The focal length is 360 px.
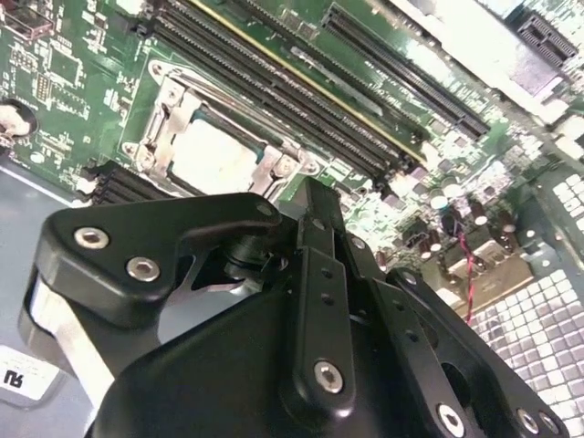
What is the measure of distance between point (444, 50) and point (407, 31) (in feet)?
0.04

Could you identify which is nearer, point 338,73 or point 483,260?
point 338,73

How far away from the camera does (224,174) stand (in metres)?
0.21

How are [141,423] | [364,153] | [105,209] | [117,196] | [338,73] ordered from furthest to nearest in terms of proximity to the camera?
1. [117,196]
2. [364,153]
3. [338,73]
4. [105,209]
5. [141,423]

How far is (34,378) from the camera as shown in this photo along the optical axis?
0.583ft

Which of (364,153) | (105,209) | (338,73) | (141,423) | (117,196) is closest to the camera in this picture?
(141,423)

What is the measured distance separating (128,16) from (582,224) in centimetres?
21.2

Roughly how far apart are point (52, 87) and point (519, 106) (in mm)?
225

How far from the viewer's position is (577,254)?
14.6 centimetres

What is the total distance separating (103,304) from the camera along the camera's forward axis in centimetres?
6.9

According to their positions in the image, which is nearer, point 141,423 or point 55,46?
point 141,423

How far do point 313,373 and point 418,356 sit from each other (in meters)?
0.03

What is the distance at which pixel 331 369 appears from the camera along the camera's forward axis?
6.7cm

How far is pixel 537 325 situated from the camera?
0.17 metres

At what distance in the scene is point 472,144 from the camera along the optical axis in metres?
0.18

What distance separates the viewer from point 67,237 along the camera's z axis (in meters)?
0.07

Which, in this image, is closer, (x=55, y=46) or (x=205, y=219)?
(x=205, y=219)

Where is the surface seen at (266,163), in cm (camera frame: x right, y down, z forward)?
(-1.3, -2.9, 19.9)

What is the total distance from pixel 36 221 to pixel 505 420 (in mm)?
259

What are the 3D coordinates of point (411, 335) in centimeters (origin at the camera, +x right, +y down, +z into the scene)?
(2.9, 2.9, 8.7)

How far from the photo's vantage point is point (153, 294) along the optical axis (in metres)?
0.07

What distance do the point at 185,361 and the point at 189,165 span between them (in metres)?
0.16

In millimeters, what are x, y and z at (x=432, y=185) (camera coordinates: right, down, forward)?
(78, -17, 198)
